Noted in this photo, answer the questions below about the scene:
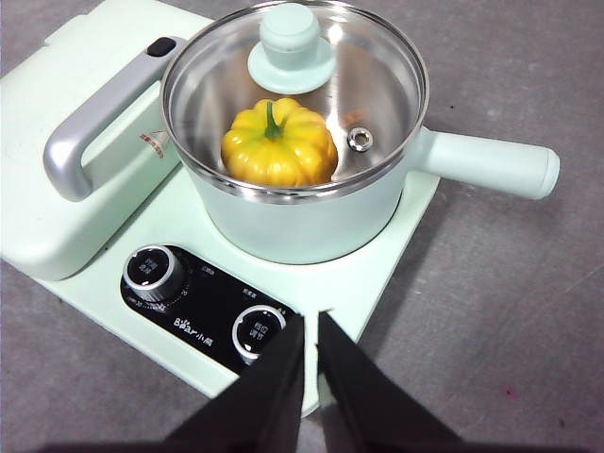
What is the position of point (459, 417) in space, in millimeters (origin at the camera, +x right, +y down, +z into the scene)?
(102, 131, 290)

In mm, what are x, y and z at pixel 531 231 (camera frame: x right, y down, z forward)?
(187, 6, 359)

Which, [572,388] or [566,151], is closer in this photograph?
[572,388]

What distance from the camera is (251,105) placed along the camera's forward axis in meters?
0.305

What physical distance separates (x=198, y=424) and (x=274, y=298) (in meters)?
0.208

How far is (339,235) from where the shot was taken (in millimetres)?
264

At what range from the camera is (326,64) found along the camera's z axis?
230mm

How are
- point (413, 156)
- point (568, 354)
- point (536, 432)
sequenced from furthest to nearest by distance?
point (568, 354), point (536, 432), point (413, 156)

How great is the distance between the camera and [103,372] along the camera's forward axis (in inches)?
12.38

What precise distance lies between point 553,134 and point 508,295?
18.1cm

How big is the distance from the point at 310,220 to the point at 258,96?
11.6cm

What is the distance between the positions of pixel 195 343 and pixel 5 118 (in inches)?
9.19

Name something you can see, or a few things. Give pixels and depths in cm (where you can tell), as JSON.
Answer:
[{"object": "yellow pumpkin", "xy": [279, 143], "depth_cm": 28.0}, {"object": "small steamer", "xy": [302, 217], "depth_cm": 23.6}, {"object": "chrome handle", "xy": [90, 132], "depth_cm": 26.8}, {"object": "black panel", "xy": [203, 316], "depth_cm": 27.4}, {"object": "glass lid", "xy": [291, 57]}]

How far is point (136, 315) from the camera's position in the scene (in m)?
0.277

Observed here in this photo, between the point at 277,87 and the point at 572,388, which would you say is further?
the point at 572,388

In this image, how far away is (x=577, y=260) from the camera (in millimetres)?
344

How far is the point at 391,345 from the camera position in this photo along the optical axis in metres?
0.317

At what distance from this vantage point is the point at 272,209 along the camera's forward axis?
231mm
